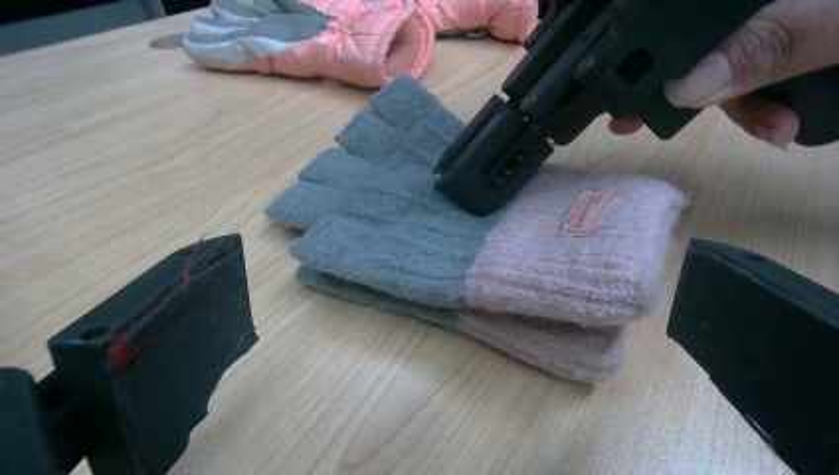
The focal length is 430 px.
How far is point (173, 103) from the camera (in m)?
0.296
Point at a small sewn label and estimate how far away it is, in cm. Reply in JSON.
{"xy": [592, 200], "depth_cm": 14.4}
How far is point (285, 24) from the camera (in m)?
0.315
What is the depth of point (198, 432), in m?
0.125
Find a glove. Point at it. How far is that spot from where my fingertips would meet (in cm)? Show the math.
Where the fingertips would meet: at (456, 266), depth ≈ 11.4 cm
Glove: at (353, 42), depth ≈ 28.3 cm
Ahead = object depth - fingertip depth = 28.3 - 11.4 = 16.9 cm
Right of the fingertips ≈ -5.3 cm
Down from the fingertips ≈ -13.7 cm
Total distance = sqrt(ahead^2 + right^2 + down^2) = sqrt(16.9^2 + (-5.3)^2 + (-13.7)^2) = 22.4 cm
